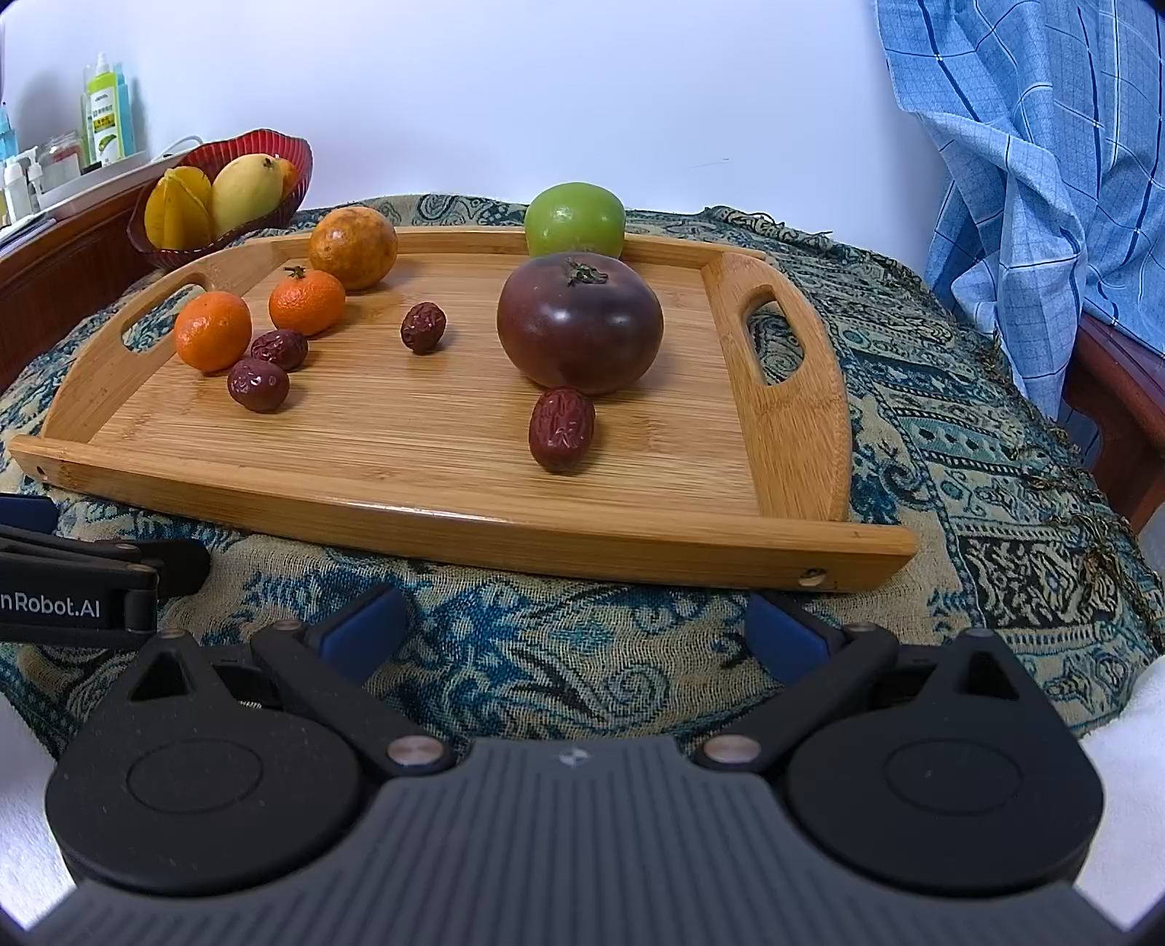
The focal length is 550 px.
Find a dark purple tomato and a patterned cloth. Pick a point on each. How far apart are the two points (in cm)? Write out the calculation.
Dark purple tomato: at (580, 320), depth ~ 19.0 cm
Patterned cloth: at (1025, 553), depth ~ 17.1 cm
Gap in the image plane ~ 21.0 cm
Depth gap = 19.0 - 17.1 = 1.9 cm
Straight-line distance = sqrt(gap in the image plane**2 + depth gap**2) = sqrt(21.0**2 + 1.9**2) = 21.1 cm
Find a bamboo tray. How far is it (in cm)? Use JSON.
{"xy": [713, 477], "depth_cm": 18.2}
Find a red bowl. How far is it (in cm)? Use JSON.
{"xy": [212, 156], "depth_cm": 46.8}
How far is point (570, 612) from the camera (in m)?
0.15
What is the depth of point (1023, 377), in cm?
38.7
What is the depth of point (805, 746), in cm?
5.4
